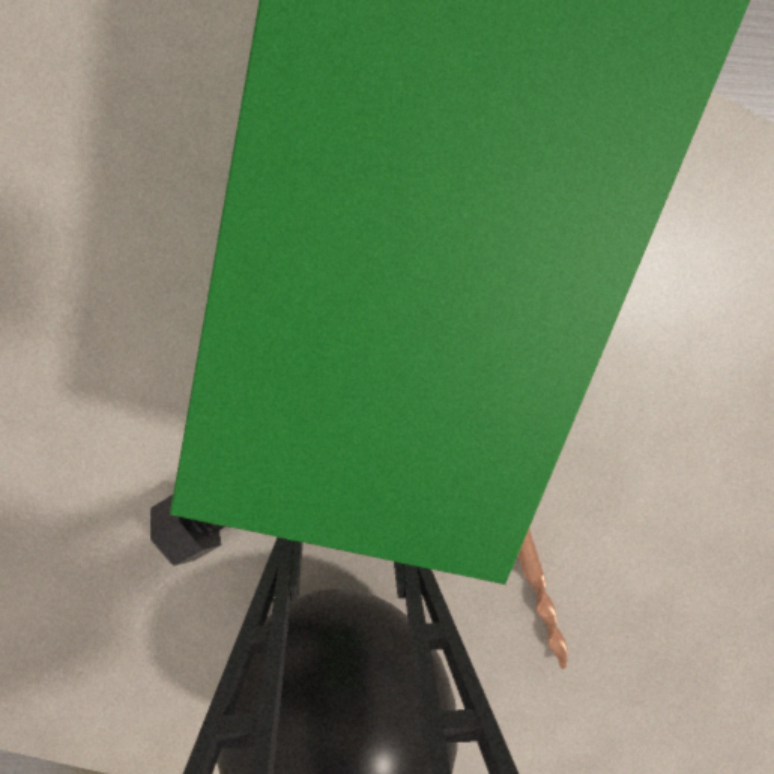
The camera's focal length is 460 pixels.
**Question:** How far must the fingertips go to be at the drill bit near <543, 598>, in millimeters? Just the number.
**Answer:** 88

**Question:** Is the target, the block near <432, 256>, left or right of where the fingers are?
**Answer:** right

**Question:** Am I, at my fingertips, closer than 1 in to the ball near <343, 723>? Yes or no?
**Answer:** No

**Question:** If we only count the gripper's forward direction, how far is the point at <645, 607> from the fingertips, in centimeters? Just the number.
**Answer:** 2.3

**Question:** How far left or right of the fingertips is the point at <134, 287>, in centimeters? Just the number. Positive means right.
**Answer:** -5.8

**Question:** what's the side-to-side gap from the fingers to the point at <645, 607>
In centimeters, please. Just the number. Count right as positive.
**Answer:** +10.7

